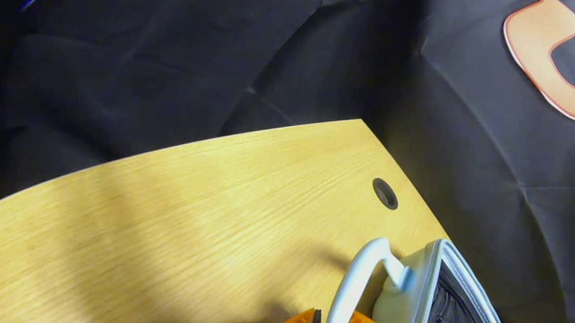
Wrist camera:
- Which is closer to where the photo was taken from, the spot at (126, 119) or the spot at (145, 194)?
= spot at (145, 194)
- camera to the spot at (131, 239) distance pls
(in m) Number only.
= 0.111
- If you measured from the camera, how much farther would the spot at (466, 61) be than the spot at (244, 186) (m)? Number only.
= 0.141
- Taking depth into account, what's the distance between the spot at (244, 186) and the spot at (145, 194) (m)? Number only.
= 0.072
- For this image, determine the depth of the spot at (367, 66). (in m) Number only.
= 0.423
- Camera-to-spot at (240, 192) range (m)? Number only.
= 0.176
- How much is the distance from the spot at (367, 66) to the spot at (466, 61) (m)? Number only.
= 0.180
